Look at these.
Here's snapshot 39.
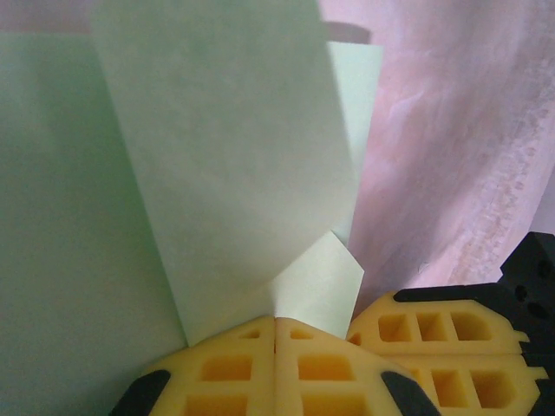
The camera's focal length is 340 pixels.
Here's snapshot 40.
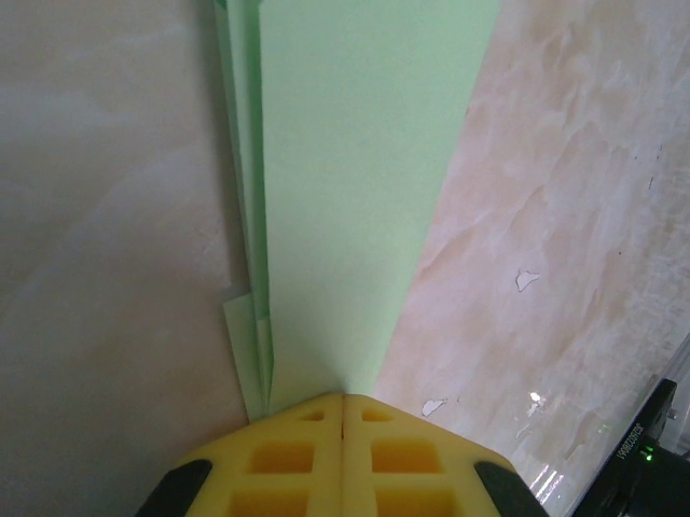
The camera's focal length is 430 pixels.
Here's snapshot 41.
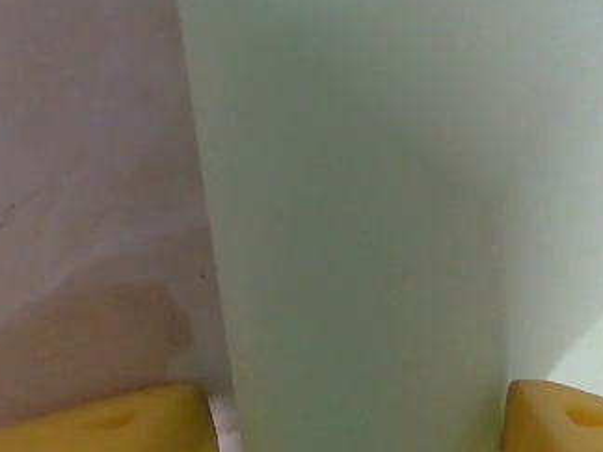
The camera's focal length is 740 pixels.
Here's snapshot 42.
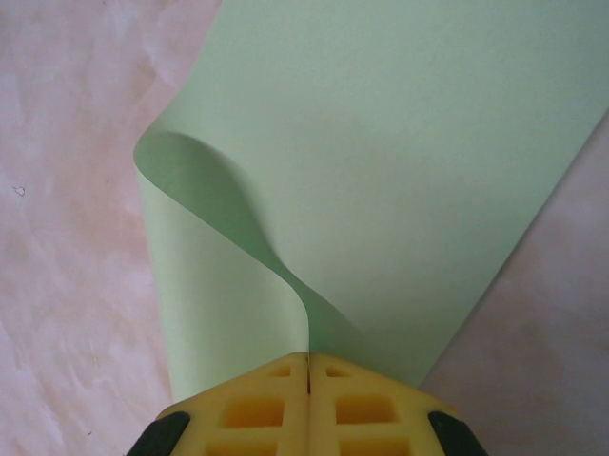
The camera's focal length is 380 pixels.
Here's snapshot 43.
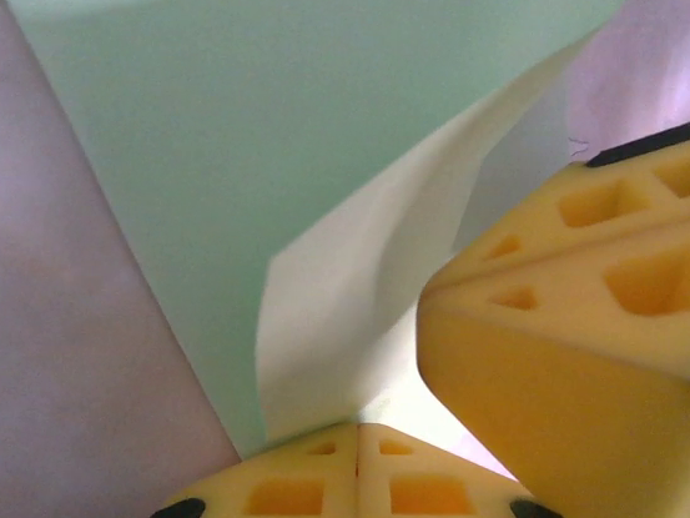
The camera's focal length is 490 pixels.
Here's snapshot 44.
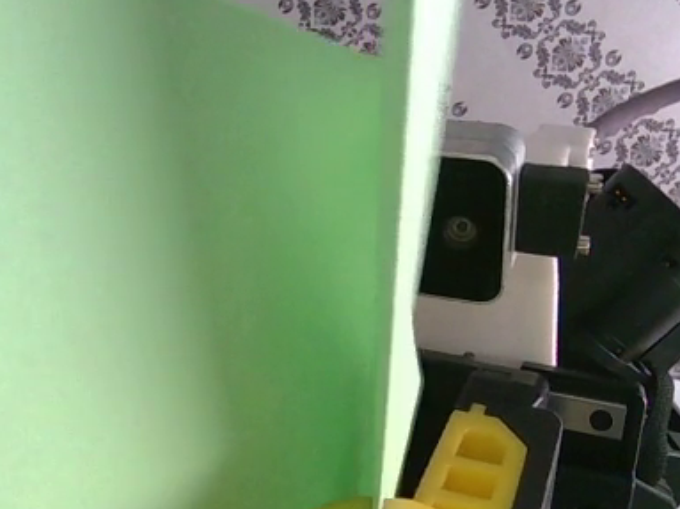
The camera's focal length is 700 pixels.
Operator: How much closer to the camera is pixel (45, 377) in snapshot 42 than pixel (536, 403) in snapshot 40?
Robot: 4.3 centimeters.
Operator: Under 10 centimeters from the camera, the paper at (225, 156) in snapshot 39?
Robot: Yep.
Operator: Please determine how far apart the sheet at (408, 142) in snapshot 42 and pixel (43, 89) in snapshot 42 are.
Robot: 13.6 centimeters.
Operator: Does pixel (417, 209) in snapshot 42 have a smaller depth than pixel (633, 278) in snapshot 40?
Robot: Yep.
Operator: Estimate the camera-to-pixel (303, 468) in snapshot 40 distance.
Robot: 7.3 centimeters.
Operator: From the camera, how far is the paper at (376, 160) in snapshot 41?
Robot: 8.6 centimeters.
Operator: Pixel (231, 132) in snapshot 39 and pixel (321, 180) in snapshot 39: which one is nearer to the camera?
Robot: Pixel (231, 132) in snapshot 39.
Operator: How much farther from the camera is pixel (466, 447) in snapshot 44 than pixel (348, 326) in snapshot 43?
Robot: 7.2 centimeters.
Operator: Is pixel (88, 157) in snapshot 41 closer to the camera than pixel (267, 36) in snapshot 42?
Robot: Yep.
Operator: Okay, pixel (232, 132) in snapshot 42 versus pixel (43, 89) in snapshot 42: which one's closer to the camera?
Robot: Pixel (232, 132) in snapshot 42.
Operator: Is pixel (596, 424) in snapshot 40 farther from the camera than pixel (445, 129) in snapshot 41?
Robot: Yep.
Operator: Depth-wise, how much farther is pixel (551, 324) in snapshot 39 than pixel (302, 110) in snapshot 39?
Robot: 3.5 centimeters.
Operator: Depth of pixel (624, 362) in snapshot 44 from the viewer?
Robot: 24.5 centimeters.
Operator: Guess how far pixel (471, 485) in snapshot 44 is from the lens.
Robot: 14.6 centimeters.
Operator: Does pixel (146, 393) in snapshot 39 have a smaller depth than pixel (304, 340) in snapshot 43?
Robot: Yep.
